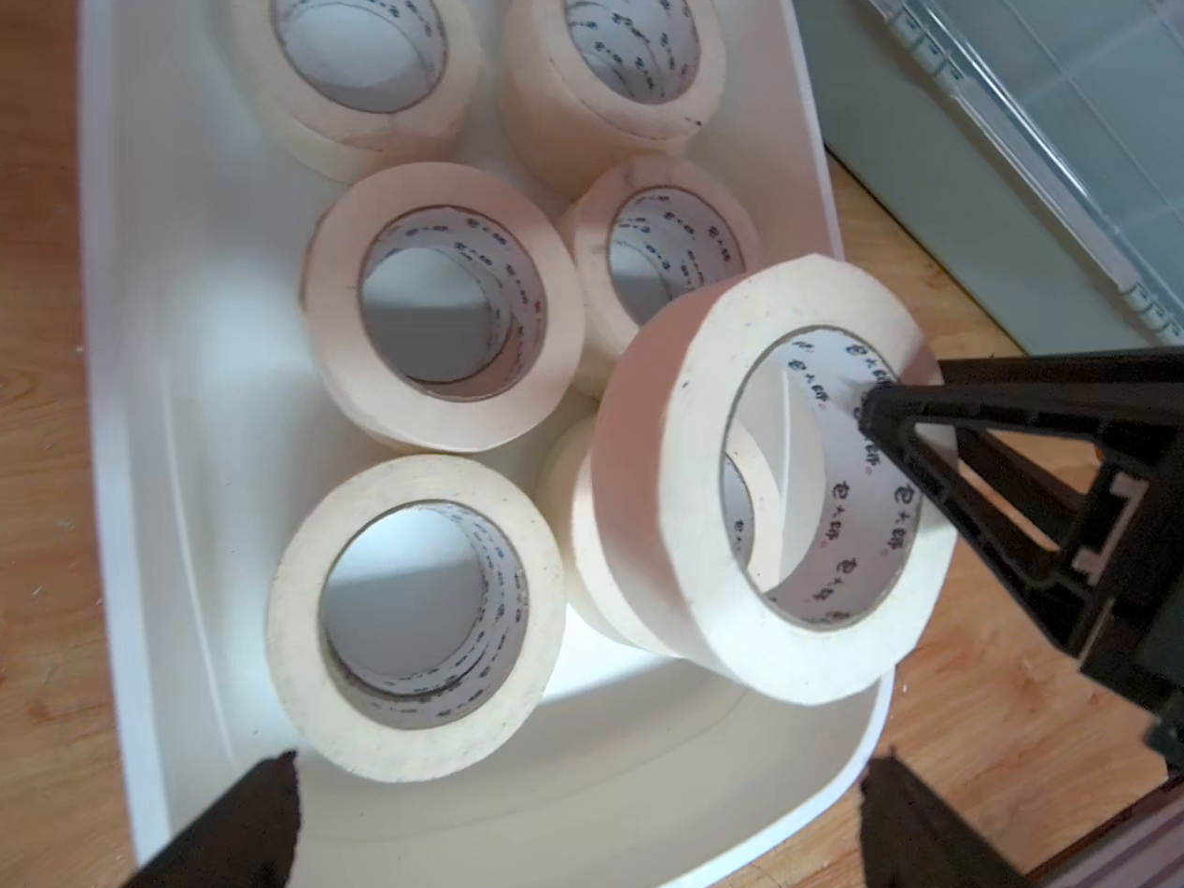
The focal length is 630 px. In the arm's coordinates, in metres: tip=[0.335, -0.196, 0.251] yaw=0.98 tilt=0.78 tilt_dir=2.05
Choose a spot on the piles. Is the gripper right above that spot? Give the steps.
Piles: pixel (442, 306)
Where the gripper would land: (363, 636)
Offset right in the picture ≈ 0.029 m
Offset up in the picture ≈ 0.158 m
Picture right, in the arm's axes = (cos(yaw), sin(yaw)) = (cos(0.98), sin(0.98)) = (0.557, 0.830)
Picture up, in the arm's axes = (-sin(yaw), cos(yaw)) = (-0.830, 0.557)
Move = offset right * picture right + offset up * picture up = 0.029 * (0.557, 0.830) + 0.158 * (-0.830, 0.557) = (-0.115, 0.112) m
Goal = tip + move = (0.335, -0.196) + (-0.115, 0.112) = (0.220, -0.084) m
Length of the move = sqrt((-0.115)^2 + 0.112^2) = 0.161 m
Lined up (within 0.02 m)? 0.161 >= 0.02, so no
